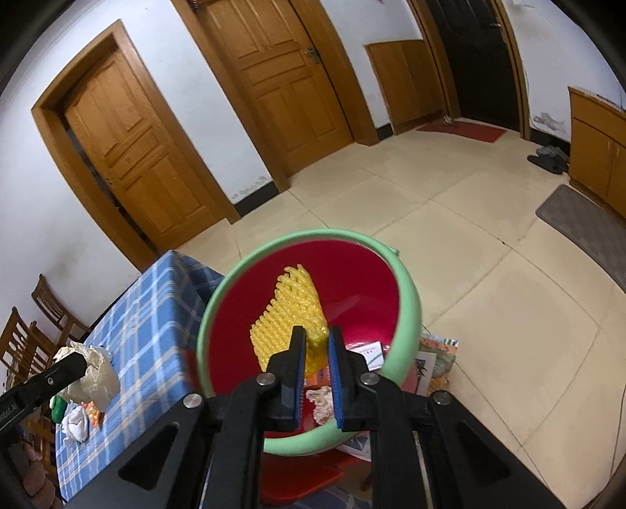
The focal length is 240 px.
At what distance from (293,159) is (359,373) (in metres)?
2.068

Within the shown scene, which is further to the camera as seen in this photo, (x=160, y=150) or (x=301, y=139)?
(x=301, y=139)

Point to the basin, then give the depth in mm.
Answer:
[407, 313], 159 mm

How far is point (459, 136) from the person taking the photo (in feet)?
4.727

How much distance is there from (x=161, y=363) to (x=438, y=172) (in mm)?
1519

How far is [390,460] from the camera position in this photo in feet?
0.136

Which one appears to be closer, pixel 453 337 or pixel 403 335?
pixel 403 335

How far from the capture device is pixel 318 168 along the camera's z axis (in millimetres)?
1851

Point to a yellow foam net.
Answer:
(287, 321)

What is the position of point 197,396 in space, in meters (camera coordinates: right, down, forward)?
(-0.037, 0.040, 0.063)

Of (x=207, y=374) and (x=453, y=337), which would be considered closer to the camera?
(x=207, y=374)

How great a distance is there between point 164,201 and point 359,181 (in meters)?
1.573

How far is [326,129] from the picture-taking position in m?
1.857

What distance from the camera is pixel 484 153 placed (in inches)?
46.23

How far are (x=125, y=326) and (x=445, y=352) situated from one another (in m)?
0.547

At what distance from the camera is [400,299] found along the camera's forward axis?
0.563ft

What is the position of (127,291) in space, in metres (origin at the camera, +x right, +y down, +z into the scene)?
(-0.402, 0.043, 0.403)

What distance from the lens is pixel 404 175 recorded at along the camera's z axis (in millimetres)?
1318

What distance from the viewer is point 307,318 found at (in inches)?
5.36
